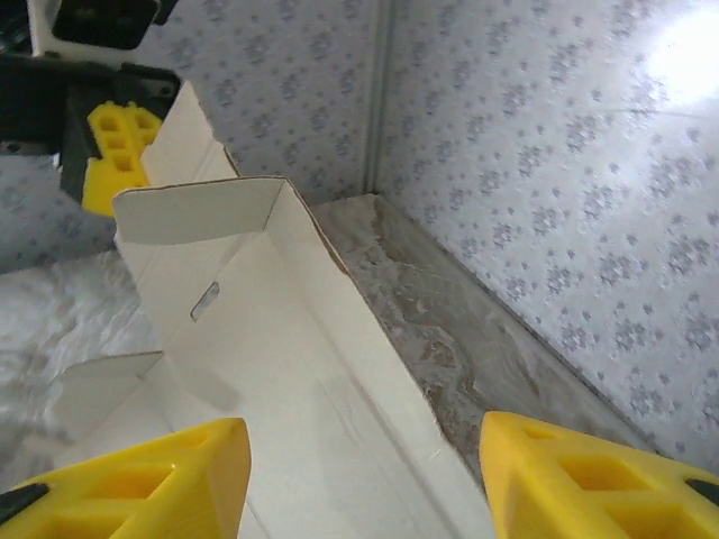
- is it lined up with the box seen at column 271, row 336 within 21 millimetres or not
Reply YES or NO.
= NO
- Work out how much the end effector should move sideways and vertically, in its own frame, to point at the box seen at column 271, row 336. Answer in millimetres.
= 39 to the left, 34 down
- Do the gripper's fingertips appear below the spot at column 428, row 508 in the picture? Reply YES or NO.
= NO
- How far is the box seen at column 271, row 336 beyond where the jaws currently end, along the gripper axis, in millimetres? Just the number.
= 89
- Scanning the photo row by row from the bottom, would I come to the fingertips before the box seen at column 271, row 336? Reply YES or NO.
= YES
